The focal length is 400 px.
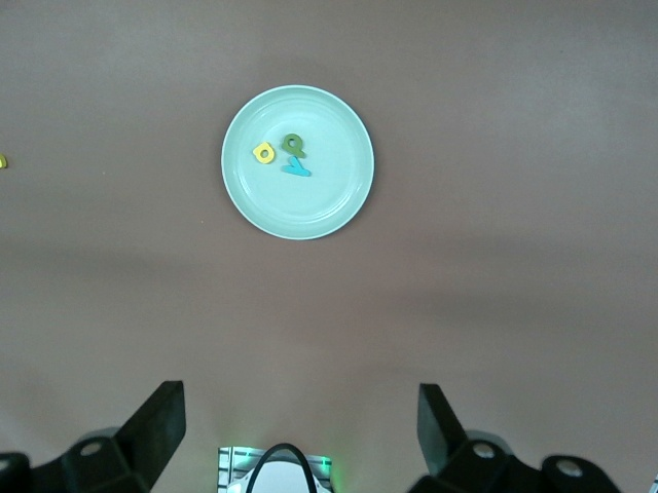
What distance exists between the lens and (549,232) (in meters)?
0.568

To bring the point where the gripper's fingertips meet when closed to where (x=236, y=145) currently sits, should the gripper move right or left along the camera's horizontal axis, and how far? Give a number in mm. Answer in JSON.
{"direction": "left", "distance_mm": 113}

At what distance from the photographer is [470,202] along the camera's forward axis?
1.823 ft

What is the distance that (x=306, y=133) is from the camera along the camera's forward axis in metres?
0.524

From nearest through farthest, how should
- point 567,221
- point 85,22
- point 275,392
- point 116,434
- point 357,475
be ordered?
1. point 116,434
2. point 85,22
3. point 567,221
4. point 275,392
5. point 357,475

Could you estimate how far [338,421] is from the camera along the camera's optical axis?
670 mm

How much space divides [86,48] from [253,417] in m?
0.594

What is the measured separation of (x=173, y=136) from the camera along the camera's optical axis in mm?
532

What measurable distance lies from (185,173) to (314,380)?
0.376m

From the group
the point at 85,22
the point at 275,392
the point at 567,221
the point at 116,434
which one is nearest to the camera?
the point at 116,434

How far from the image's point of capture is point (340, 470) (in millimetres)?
703

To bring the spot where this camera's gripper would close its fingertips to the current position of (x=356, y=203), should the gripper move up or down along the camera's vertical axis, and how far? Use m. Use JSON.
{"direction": "up", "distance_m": 0.119}

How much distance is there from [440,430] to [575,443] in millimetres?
739

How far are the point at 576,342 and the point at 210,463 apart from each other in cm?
65.0

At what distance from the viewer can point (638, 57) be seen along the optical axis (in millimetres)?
499

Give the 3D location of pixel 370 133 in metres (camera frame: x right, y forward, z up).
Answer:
(0.052, 0.529, 0.153)

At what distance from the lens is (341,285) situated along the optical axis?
23.40 inches

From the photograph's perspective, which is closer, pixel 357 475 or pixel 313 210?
pixel 313 210

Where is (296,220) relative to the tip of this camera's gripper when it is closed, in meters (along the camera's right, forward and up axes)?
(-0.038, 0.393, 0.099)

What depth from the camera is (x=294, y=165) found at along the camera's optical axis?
0.535 meters

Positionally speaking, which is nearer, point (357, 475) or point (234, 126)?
point (234, 126)

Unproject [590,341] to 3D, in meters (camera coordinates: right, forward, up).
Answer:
(0.408, 0.620, -0.147)

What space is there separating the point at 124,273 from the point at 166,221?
109 mm

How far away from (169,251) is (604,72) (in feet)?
2.084

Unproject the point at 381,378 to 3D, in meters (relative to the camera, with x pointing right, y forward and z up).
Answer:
(0.081, 0.644, -0.211)

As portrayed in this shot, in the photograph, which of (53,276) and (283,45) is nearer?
(283,45)

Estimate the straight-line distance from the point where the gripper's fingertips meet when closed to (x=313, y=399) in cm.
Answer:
52.9
